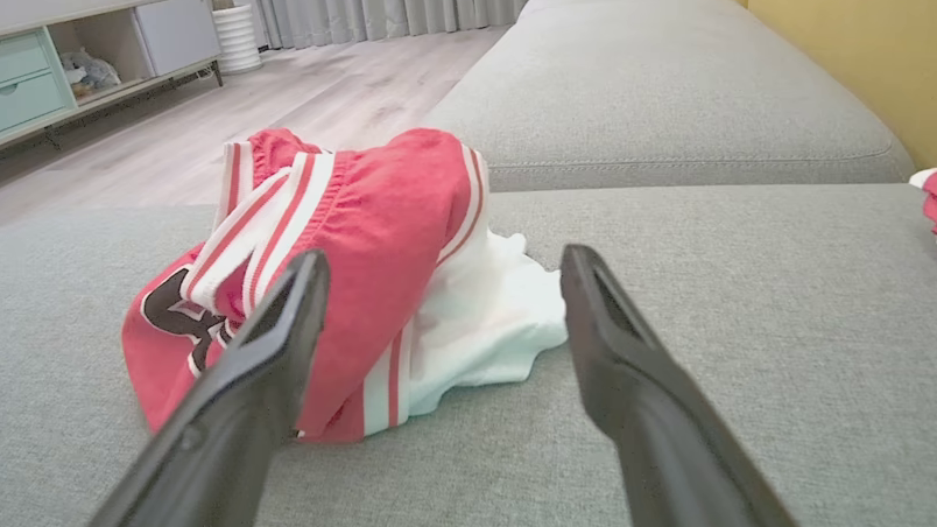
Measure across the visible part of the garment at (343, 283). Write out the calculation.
True size ≈ 11.7 cm
Endpoints: (343, 152), (343, 440)
Size in the image = 440 - 152 = 288 px
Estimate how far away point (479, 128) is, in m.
0.693
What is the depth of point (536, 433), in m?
0.229
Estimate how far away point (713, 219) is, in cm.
36.9
